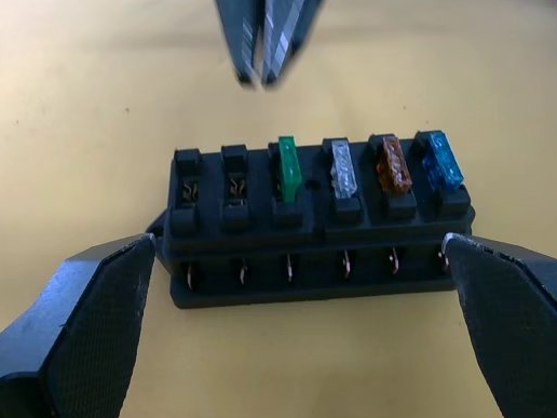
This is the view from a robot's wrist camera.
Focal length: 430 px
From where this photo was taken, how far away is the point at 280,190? 13.3 cm
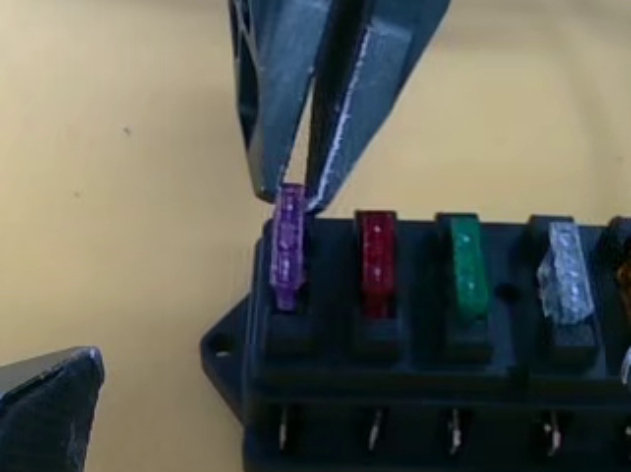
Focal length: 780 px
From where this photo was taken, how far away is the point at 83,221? 18.4 cm
